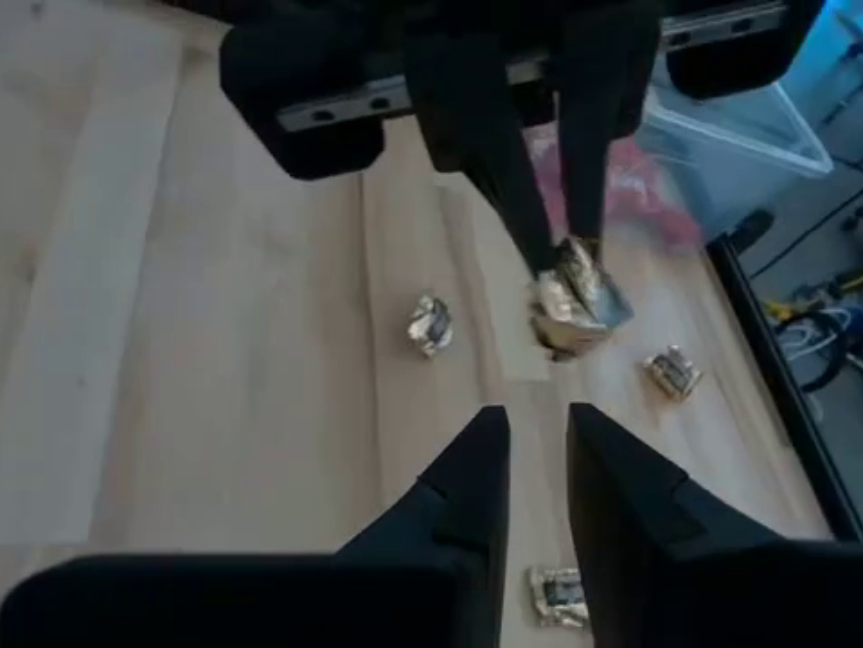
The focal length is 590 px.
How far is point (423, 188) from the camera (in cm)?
47.8
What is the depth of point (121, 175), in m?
0.357
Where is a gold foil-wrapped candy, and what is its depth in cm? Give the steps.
Position in the image: (432, 324)
Endpoints: (415, 310), (449, 344)
Size in the image = √((449 − 415)² + (344 − 310)²) = 48 px
Physical size ≈ 3.2 cm
Depth = focal length × physical size / size in the image = 590 × 3.2 / 48 = 39.3 cm
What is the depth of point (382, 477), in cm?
33.0
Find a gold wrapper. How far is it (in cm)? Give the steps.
Position in the image: (671, 369)
Endpoints: (657, 355), (691, 392)
Size in the image = √((691 − 657)² + (392 − 355)²) = 50 px
Physical size ≈ 3.9 cm
Depth = focal length × physical size / size in the image = 590 × 3.9 / 50 = 46.0 cm
